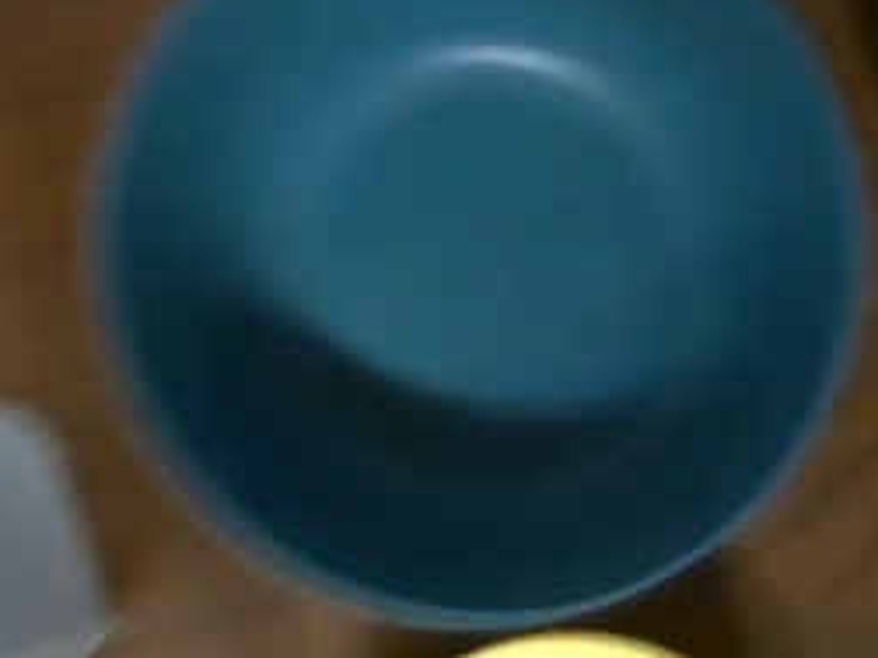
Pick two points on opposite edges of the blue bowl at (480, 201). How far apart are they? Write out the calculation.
Physical size ≈ 17.0 cm
Opposite edges: (160, 36), (798, 447)
Size in the image = √((798 - 160)² + (447 - 36)²) = 759 px
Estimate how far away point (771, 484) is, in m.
0.26
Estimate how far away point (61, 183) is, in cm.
30.7
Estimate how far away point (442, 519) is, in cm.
30.0
